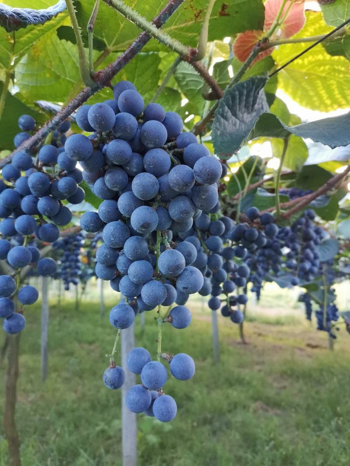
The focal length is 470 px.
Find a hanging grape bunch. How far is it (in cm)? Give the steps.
Pixel: (146, 223)
Opposite edges: (130, 83), (160, 419)
Size in the image = √((160 - 130)² + (419 - 83)²) = 337 px
Actual size ≈ 20.8 cm
Distance from the camera = focal length · actual size / size in the image = 470 · 20.8 / 337 = 29.0 cm
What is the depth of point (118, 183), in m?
0.291
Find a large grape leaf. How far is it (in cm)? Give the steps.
Pixel: (238, 115)
Opposite edges: (217, 154), (258, 76)
Size in the image = √((258 - 217)² + (154 - 76)²) = 88 px
Actual size ≈ 6.1 cm
Distance from the camera = focal length · actual size / size in the image = 470 · 6.1 / 88 = 32.6 cm
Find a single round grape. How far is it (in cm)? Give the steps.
Pixel: (153, 375)
Opposite edges: (153, 389), (154, 360)
Size in the image = √((154 - 153)² + (389 - 360)²) = 29 px
Actual size ≈ 1.7 cm
Distance from the camera = focal length · actual size / size in the image = 470 · 1.7 / 29 = 27.6 cm
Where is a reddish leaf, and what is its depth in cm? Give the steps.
Pixel: (249, 45)
Opposite edges: (233, 47), (272, 48)
Size in the image = √((272 - 233)² + (48 - 47)²) = 39 px
Actual size ≈ 3.7 cm
Distance from the camera = focal length · actual size / size in the image = 470 · 3.7 / 39 = 44.6 cm
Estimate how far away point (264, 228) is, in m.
0.556
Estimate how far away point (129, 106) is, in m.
0.295
